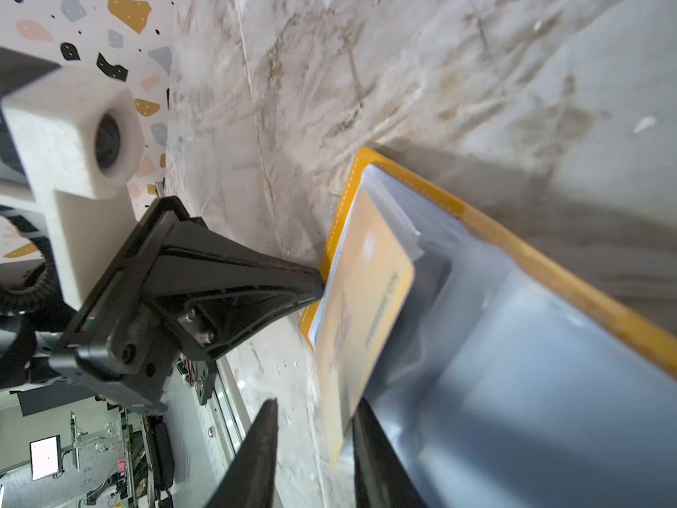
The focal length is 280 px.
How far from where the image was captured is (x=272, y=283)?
135 millimetres

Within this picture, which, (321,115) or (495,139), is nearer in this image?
(495,139)

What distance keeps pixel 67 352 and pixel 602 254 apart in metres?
0.175

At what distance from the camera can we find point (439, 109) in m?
0.103

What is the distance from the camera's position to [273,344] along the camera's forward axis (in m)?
0.205

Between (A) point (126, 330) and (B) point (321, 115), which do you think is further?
(B) point (321, 115)

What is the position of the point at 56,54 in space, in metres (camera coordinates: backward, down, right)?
(-0.375, -0.270, -0.407)

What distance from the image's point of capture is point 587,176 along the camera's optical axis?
76 mm

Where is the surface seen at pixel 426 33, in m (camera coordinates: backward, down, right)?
(-0.105, -0.074, 0.031)

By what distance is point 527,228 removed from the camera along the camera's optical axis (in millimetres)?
86

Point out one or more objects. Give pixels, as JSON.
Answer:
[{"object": "card holder", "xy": [573, 286]}]

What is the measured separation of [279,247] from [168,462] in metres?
0.574

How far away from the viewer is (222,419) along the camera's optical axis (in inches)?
11.84

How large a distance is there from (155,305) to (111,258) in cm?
3.4

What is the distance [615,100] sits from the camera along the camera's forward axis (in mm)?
72

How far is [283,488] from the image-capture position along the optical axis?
8.02 inches

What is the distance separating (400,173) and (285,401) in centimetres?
16.2

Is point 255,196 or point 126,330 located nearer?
point 126,330
